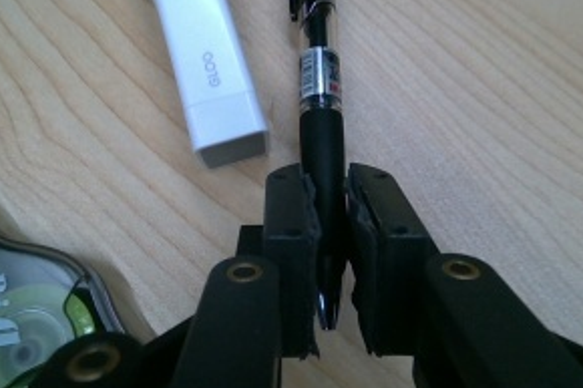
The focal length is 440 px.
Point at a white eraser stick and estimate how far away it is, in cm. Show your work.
Location: (200, 49)
Opposite edges: (168, 49), (236, 30)
Size in pixels = √((236 - 168)² + (49 - 30)²) = 71 px
True size ≈ 1.9 cm
Distance = focal length · true size / size in pixels = 440 · 1.9 / 71 = 11.8 cm
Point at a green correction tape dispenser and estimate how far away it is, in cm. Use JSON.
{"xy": [7, 310], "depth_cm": 10.1}
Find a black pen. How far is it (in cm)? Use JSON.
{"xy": [314, 79], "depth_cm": 10.7}
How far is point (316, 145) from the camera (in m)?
0.10
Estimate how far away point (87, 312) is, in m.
0.10
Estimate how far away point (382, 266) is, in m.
0.07
